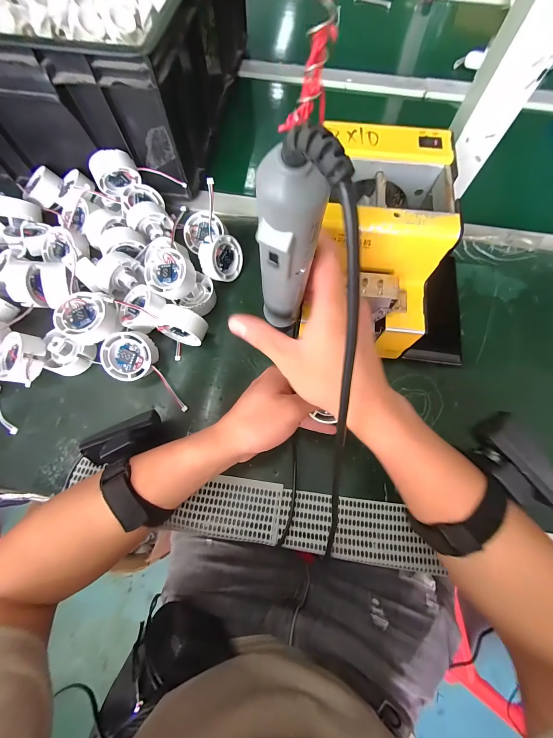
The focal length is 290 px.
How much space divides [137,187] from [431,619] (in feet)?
2.358

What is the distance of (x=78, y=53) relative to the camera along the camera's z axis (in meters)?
0.285

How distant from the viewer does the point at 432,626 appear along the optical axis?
391 millimetres

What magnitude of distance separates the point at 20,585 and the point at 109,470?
10.7 centimetres

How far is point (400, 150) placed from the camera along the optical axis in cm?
26.2

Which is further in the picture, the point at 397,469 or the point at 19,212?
the point at 19,212

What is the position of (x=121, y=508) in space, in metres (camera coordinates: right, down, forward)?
(-0.127, 0.114, 0.238)

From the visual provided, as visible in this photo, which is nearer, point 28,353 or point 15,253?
point 28,353

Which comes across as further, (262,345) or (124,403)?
(124,403)

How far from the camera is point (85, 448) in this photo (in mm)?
279

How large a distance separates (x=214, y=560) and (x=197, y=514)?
21.9cm

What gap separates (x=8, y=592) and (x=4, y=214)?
1.422 ft

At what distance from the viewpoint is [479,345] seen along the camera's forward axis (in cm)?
35.6

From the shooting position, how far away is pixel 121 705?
329mm

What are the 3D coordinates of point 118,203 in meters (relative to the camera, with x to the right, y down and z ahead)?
(-0.220, -0.229, 0.404)

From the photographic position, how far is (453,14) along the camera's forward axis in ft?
2.242

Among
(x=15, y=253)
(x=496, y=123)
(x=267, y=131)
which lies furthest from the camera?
(x=267, y=131)

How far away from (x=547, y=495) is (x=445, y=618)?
331 mm

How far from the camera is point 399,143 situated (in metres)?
0.262

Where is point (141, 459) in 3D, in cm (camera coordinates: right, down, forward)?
(-11.9, 8.0, 25.6)

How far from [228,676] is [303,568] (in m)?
0.173

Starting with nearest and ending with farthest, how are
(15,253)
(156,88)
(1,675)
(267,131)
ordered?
(1,675), (156,88), (15,253), (267,131)

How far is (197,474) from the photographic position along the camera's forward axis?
252 millimetres
